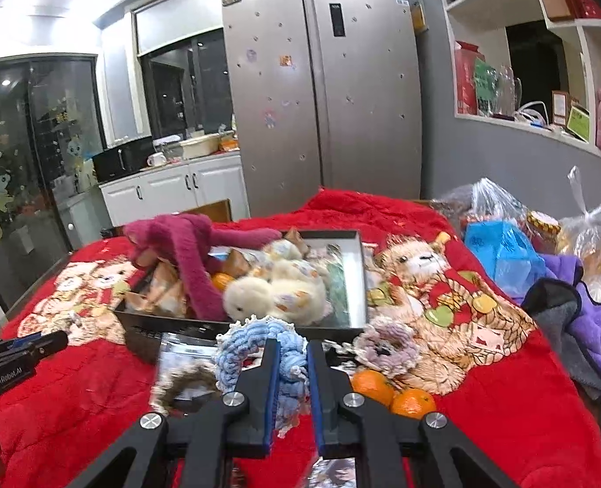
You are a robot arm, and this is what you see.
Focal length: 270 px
Say whether the spot at 73,297 is located less than 0.6m from the camera that shot this. (yes/no)
yes
camera to the spot at 418,328 longer than camera to the spot at 475,113? (yes/no)
no
Compute the depth of the spot at 148,317 in camera coordinates. Use a full sentence.
From where the picture was taken, the spot at 148,317 is about 0.265m away.
Is the spot at 290,372 out past 0.2m from the camera? (yes/no)
no
Which is the more faraway one, the spot at 104,334 or the spot at 95,134? Use a full sentence.
Comparing the spot at 95,134 and the spot at 104,334, the more distant object is the spot at 95,134.
